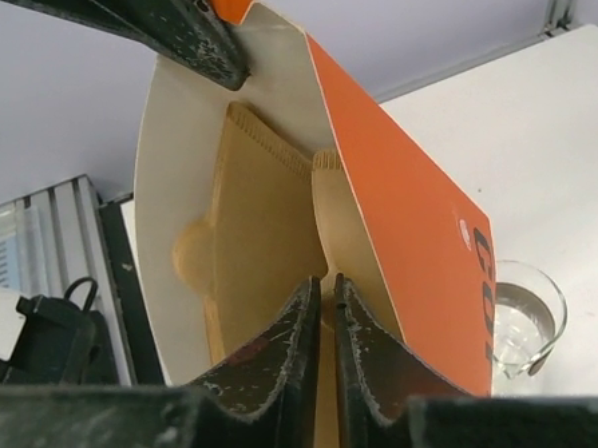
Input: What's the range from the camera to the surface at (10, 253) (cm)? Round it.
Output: The depth is 62 centimetres.
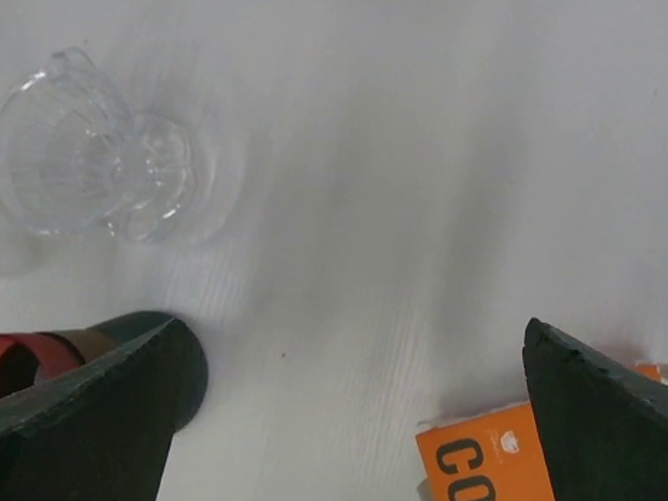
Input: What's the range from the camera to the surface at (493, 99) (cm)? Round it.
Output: The depth is 35 centimetres.
